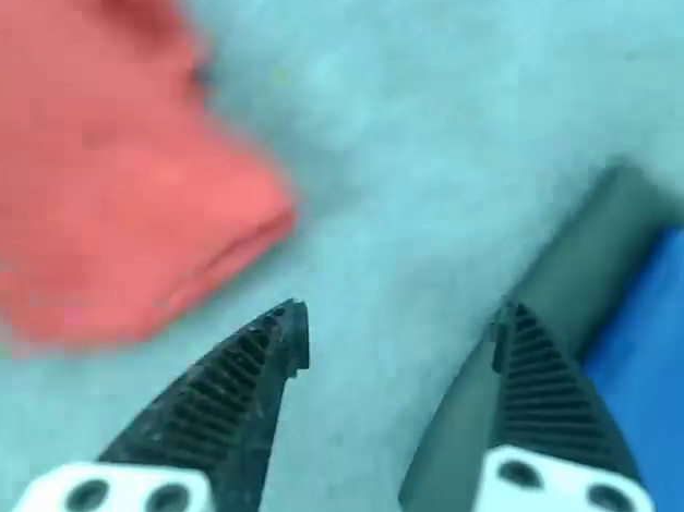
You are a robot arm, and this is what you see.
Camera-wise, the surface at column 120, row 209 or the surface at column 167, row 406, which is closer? The surface at column 167, row 406
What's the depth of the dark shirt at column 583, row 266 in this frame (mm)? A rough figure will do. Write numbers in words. One hundred seventy-five millimetres
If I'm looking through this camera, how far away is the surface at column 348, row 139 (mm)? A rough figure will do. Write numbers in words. One hundred sixty-seven millimetres
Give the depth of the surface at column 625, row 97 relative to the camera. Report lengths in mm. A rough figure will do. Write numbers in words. One hundred seventy-three millimetres
